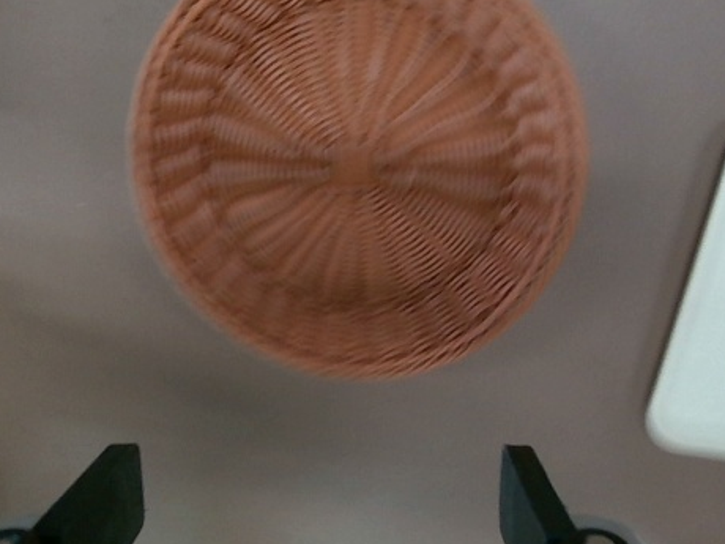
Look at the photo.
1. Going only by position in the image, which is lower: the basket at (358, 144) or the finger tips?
The finger tips.
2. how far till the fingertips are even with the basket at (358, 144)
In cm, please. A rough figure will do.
28 cm.
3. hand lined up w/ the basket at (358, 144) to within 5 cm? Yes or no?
No.
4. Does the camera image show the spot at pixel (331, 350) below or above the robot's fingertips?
Above.
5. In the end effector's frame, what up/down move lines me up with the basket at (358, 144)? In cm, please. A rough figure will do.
Up 9 cm.
